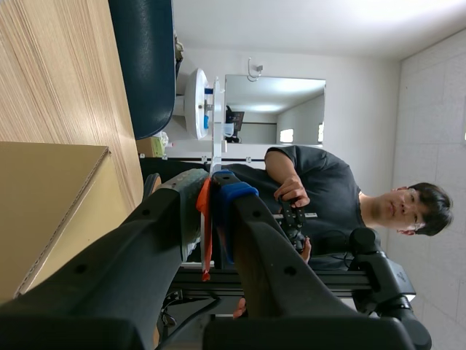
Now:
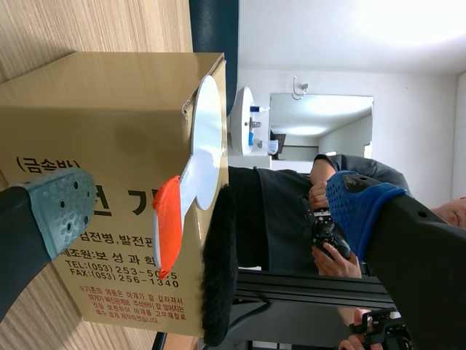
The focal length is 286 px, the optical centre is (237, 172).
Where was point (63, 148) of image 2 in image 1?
out of view
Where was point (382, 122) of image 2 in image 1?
[333, 105]
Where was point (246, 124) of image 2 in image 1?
[200, 107]
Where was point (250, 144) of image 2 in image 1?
[206, 128]
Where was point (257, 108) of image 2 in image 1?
[211, 90]
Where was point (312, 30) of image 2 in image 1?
[264, 12]
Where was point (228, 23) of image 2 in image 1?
[159, 31]
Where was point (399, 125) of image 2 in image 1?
[349, 108]
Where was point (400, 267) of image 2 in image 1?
on the gripper
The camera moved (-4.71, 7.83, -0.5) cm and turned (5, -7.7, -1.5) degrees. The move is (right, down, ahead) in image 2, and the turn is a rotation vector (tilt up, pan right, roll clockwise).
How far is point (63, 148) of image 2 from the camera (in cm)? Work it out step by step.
Match in image 1: out of view, so can't triangulate
Depth ≈ 12.7 cm
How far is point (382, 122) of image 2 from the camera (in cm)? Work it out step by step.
Match in image 1: (333, 105)
Lens distortion: small
Without the rotation = (333, 105) rotated by (-5, 7.7, 1.5) degrees = (378, 131)
Parallax in y = 131 - 122 = 9 px, too small to triangulate
Depth ≈ 245.3 cm
